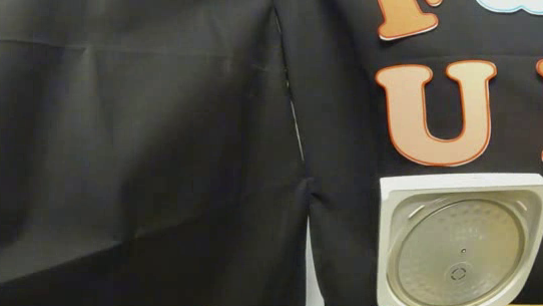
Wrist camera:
Which object, the open rice cooker at <460, 265> or the spot at pixel <213, 43>, has more distance to the camera?
Answer:
The spot at pixel <213, 43>
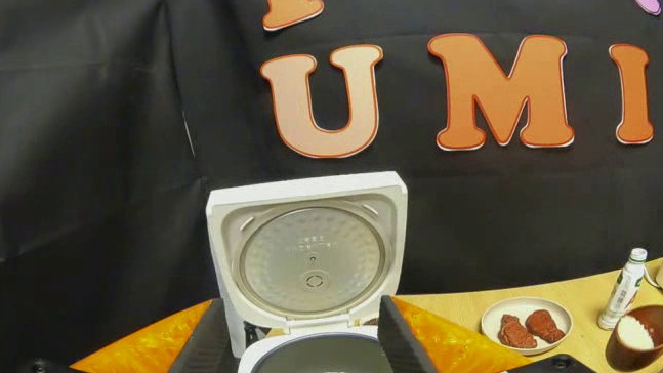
Which object, the plate at <527, 324> or the spot at pixel <376, 276>, has more distance to the camera?
Answer:
The plate at <527, 324>
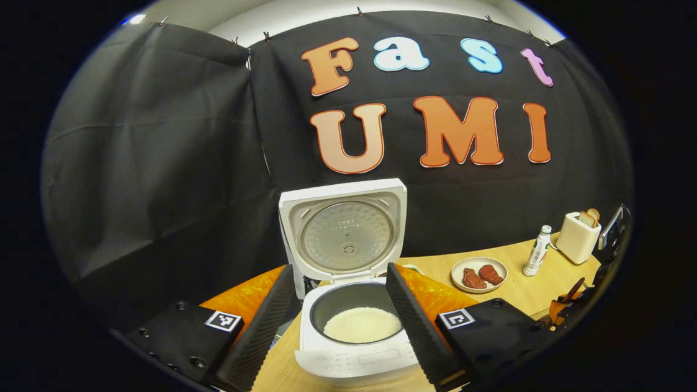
Which object, the spot at pixel <244, 268> or the grey inner pot at <357, 310>, has more distance to the camera?
Answer:
The spot at pixel <244, 268>
